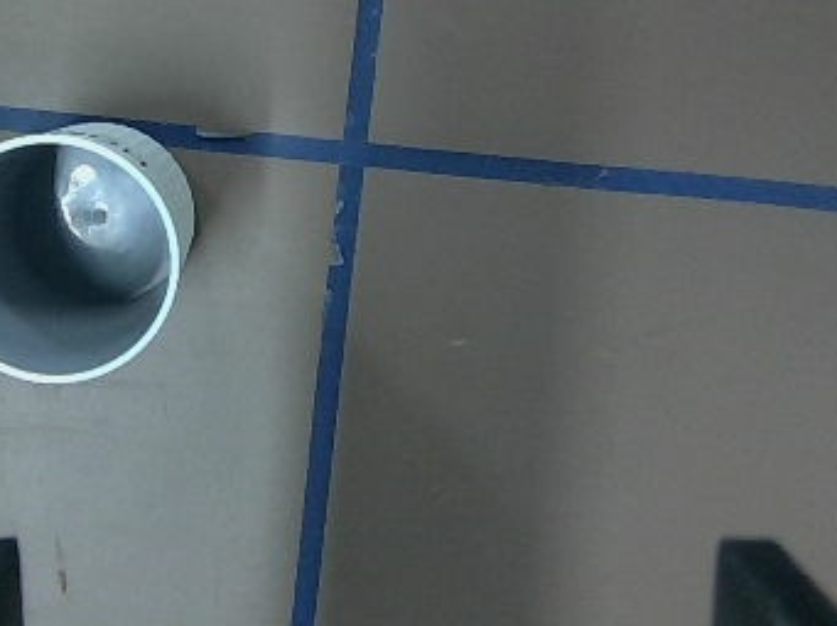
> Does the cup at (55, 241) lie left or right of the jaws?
left
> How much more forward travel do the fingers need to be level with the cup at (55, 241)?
30.5cm
